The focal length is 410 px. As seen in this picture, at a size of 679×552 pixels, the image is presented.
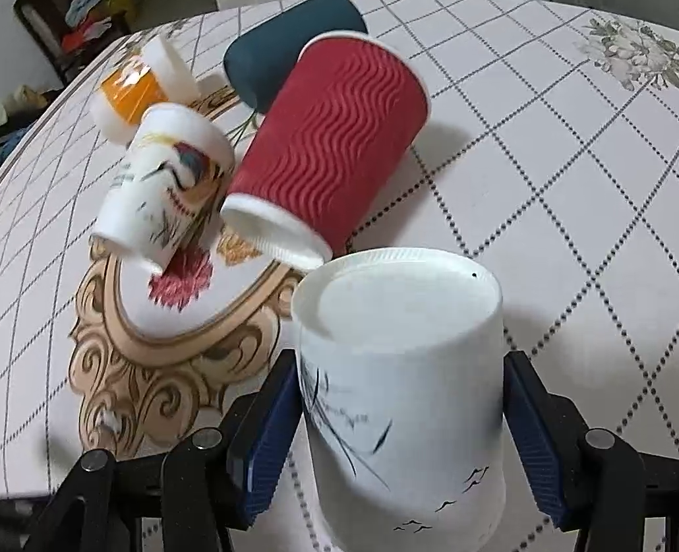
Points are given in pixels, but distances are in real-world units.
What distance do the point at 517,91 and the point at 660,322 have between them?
21.6cm

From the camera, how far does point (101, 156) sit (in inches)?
14.75

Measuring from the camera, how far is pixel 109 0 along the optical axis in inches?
103.40

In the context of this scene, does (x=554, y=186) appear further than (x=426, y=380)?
Yes

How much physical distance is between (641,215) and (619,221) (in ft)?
0.067

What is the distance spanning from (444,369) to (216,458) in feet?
0.170

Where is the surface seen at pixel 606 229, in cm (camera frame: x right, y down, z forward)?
(16.7, -2.8, 21.3)

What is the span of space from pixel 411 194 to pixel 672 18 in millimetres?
987

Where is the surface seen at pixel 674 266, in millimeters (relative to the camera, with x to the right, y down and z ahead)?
(209, -3, 190)

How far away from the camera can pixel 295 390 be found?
10.5cm

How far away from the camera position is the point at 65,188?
1.215 ft

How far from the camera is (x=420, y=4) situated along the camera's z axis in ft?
1.256

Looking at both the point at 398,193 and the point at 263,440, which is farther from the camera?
the point at 398,193

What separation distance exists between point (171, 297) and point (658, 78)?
46.4 cm

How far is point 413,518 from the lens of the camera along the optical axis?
0.290 ft

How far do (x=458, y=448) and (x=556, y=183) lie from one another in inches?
8.48

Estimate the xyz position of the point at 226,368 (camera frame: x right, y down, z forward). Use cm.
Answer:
(-6.7, 5.3, 22.5)

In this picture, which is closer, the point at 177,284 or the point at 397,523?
the point at 397,523

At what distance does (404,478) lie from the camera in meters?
0.087

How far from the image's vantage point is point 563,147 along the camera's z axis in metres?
0.249

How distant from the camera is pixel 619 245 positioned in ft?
0.679

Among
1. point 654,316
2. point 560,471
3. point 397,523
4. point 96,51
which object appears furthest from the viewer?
point 96,51

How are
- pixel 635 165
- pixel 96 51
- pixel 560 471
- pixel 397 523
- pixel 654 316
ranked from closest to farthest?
1. pixel 560 471
2. pixel 397 523
3. pixel 654 316
4. pixel 635 165
5. pixel 96 51
